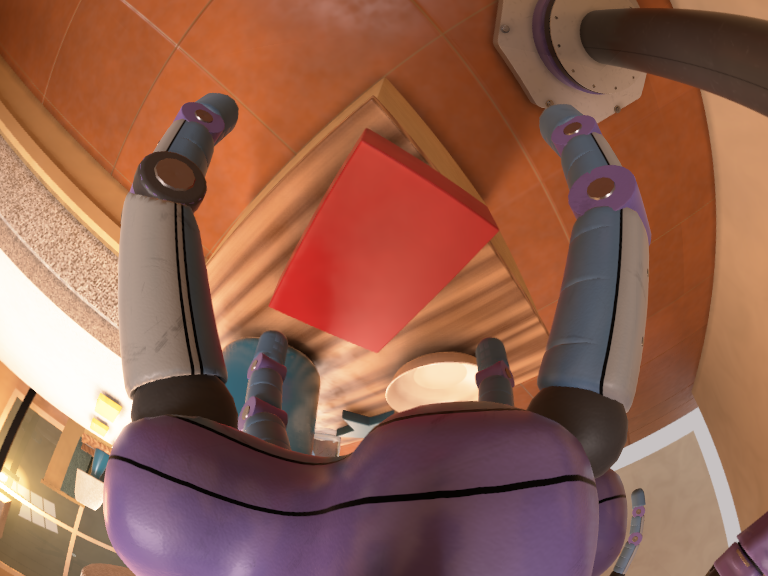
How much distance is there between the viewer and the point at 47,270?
0.627 meters

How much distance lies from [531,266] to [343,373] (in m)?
0.914

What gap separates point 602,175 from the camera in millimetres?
72

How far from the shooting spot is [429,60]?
27.69 inches

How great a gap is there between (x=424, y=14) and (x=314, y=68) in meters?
0.332

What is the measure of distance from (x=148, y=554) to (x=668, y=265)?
1.755 m

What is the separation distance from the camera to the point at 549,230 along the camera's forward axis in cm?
103.6

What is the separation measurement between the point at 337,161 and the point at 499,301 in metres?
0.271

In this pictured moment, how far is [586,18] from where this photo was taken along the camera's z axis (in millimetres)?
458

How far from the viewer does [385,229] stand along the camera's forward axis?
0.288 metres

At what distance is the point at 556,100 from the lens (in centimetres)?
70.3

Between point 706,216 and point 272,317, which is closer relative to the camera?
point 272,317

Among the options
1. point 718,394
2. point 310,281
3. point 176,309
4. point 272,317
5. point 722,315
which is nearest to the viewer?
point 176,309

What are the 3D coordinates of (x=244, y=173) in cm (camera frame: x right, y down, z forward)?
(-45.1, -37.0, 92.7)

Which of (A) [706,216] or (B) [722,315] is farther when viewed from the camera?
(B) [722,315]

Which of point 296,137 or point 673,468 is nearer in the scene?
point 296,137

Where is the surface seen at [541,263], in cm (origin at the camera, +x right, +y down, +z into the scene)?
(60.6, -9.4, 113.2)

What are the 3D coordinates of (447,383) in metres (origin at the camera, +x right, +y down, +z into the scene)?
(0.109, 0.164, 0.529)

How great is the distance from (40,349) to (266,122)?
1439 millimetres

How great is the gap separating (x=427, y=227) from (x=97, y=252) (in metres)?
1.168

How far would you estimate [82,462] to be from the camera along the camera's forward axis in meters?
1.694

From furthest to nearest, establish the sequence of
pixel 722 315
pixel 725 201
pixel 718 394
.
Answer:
pixel 718 394, pixel 722 315, pixel 725 201

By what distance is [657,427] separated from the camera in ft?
8.363
